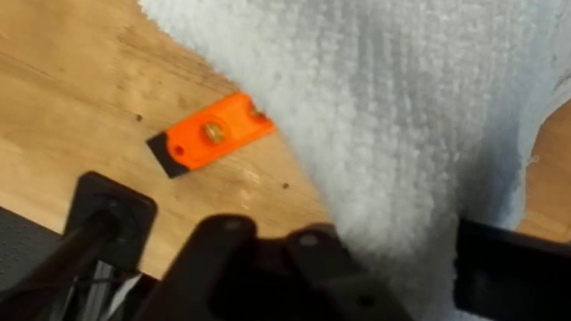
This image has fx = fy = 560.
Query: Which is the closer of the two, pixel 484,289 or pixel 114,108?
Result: Pixel 484,289.
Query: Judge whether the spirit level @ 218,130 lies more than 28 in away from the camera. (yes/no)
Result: No.
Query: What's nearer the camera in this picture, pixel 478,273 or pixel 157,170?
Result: Pixel 478,273.
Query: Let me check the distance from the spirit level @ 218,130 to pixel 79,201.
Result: 6.0 in.
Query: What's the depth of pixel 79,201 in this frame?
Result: 20.6 in.
